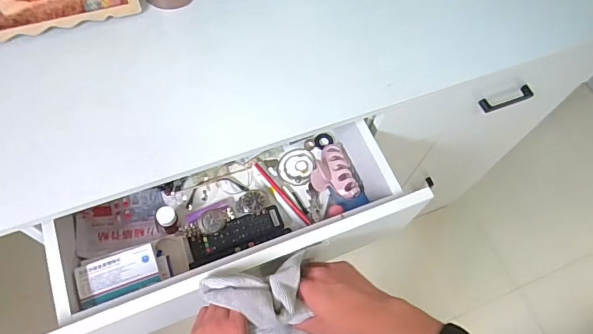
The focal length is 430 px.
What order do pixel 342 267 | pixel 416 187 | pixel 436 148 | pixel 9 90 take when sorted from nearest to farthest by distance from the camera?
pixel 342 267 → pixel 9 90 → pixel 416 187 → pixel 436 148

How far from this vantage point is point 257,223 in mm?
708

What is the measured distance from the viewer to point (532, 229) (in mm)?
1615

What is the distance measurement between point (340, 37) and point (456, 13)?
0.23 meters

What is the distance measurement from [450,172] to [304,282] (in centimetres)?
106.3

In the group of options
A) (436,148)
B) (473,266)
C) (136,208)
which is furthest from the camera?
(473,266)

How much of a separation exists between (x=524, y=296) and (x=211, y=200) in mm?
1295

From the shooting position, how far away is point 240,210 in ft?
2.35

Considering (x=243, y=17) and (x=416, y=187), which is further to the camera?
(x=416, y=187)

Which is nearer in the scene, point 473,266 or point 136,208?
point 136,208

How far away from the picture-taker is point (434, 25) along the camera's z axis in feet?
2.58

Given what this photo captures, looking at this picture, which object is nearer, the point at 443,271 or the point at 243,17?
the point at 243,17

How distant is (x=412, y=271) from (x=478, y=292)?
234 mm

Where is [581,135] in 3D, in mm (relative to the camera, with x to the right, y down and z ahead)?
(1243, -136, 1873)

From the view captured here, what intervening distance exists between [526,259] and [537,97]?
2.461ft

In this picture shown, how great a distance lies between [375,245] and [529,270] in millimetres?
551

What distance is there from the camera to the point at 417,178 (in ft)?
3.84

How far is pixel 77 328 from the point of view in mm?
503

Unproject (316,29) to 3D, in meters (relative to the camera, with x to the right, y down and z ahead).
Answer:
(0.035, -0.237, 0.743)

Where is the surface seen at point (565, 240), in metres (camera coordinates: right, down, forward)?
(1.004, 0.275, 1.604)

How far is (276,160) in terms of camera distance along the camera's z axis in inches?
30.73

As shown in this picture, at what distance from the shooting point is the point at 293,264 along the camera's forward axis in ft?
1.66

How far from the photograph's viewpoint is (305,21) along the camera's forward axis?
74.3 cm
